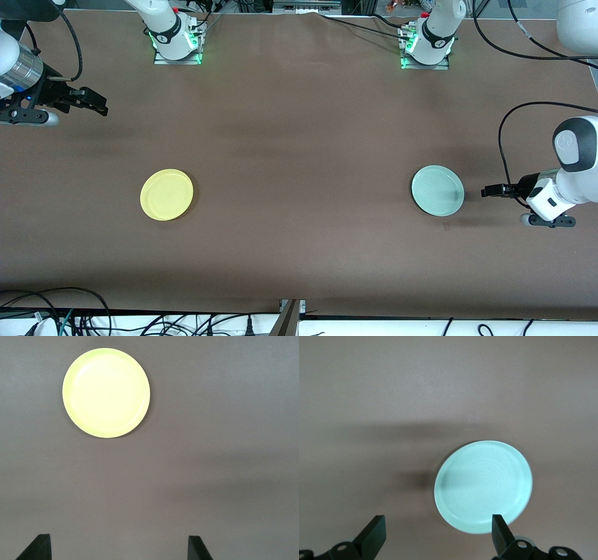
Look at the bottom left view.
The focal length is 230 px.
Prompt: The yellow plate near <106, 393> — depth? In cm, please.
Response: roughly 50.3 cm

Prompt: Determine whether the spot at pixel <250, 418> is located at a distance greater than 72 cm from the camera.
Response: no

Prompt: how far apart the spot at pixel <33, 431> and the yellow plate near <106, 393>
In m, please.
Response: roughly 0.187 m

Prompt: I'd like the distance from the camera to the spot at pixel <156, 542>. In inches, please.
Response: roughly 22.7 in

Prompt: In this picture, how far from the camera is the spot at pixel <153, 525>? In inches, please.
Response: roughly 22.4 in

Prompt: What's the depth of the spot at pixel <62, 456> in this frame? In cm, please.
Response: roughly 52.5 cm

